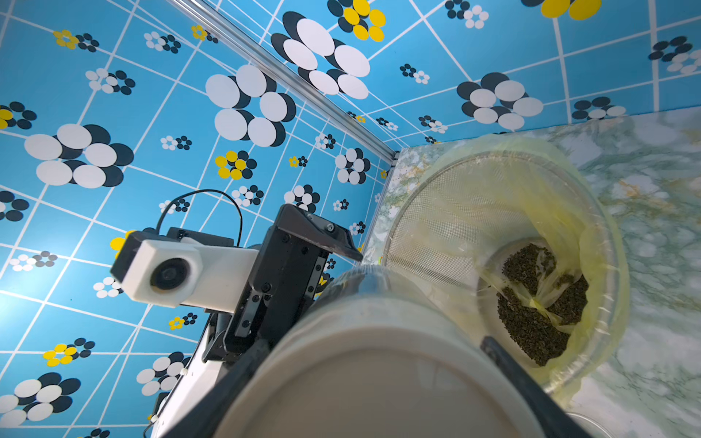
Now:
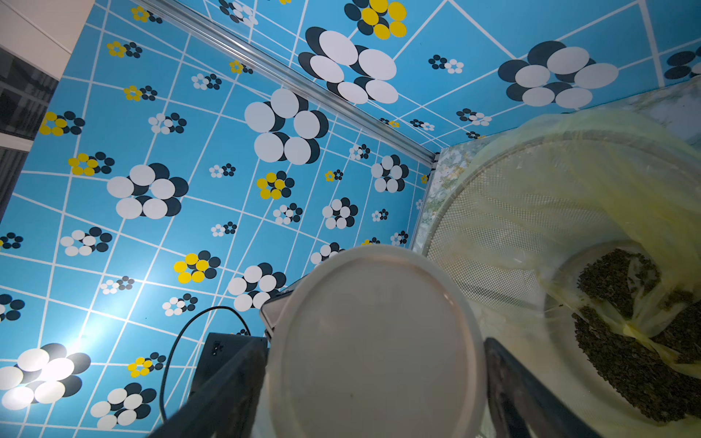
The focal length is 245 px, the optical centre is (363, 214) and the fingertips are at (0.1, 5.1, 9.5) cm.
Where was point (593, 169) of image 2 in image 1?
[520, 180]
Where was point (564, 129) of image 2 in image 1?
[503, 148]
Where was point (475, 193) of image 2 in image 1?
[434, 191]
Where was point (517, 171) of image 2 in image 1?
[468, 176]
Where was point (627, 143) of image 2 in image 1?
[541, 165]
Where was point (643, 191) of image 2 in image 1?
[548, 200]
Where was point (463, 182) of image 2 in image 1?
[425, 180]
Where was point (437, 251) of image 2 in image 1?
[400, 237]
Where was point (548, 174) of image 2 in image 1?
[490, 181]
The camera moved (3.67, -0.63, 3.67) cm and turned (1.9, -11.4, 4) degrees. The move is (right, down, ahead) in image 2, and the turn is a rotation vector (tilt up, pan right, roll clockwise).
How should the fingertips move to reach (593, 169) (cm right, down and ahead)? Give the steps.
In image 1: (520, 180)
Lens distortion: small
With the camera's turn undone = (520, 180) rotated by (-1.9, 11.4, -4) degrees = (596, 169)
Parallax in x = 596 - 593 = 3 px, too small to triangulate
Depth by eye: about 22.1 cm
Right of the camera: about 20.7 cm
Down from the camera: about -3.8 cm
From the fingertips = (right, down, depth) - fingertips = (20.7, -3.8, 22.1) - (0.1, 5.1, 9.5) = (20.6, -8.9, 12.6) cm
Between the fingers? no
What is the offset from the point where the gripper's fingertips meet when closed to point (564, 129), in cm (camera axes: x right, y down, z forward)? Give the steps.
In image 1: (503, 148)
Lens distortion: small
With the camera's turn undone = (503, 148) rotated by (-1.9, 11.4, -4) degrees = (569, 135)
Parallax in y = 135 - 129 = 6 px, too small to triangulate
Depth by eye: about 21.8 cm
Right of the camera: about 17.8 cm
Down from the camera: about -7.1 cm
From the fingertips = (right, down, depth) - fingertips = (17.8, -7.1, 21.8) - (0.1, 5.1, 9.5) = (17.7, -12.2, 12.3) cm
Between the fingers? no
